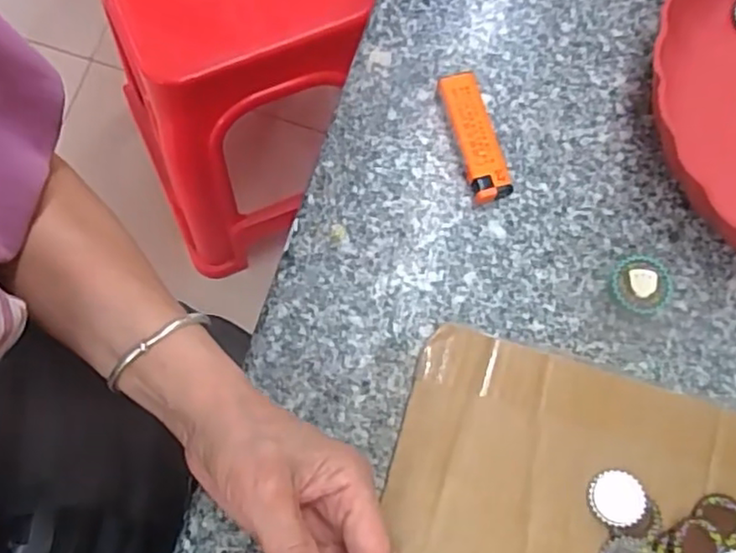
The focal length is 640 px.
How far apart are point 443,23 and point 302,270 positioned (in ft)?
0.61

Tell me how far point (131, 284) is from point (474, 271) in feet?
0.62

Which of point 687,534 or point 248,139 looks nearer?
point 687,534

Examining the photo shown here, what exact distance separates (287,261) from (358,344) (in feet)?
0.21

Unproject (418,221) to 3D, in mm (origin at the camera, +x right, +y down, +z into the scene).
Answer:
(30, -33, 386)

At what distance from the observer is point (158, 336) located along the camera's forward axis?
31.4 cm

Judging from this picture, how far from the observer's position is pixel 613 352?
1.215 ft

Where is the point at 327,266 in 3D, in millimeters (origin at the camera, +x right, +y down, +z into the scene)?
(-24, -6, 376)

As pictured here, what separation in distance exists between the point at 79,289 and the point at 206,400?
0.09 meters

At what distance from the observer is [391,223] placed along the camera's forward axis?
0.39 metres

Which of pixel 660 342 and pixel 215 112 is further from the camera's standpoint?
pixel 215 112

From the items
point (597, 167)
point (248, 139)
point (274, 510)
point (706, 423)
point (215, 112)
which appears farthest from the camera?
point (248, 139)

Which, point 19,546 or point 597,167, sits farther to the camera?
point 597,167

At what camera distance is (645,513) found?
333mm

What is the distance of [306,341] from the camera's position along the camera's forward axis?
1.191 feet

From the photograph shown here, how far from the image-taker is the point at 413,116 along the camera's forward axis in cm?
40.4

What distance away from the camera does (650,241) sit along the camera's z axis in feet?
1.28

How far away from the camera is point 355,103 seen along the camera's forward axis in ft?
1.33

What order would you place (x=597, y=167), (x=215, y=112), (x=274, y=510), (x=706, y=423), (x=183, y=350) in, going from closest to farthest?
(x=274, y=510) → (x=183, y=350) → (x=706, y=423) → (x=597, y=167) → (x=215, y=112)

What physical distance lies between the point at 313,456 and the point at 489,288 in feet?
0.50

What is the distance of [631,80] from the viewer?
1.372 ft

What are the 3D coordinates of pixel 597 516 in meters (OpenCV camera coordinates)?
(0.121, 0.126, 0.334)

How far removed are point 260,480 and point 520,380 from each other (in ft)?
0.53
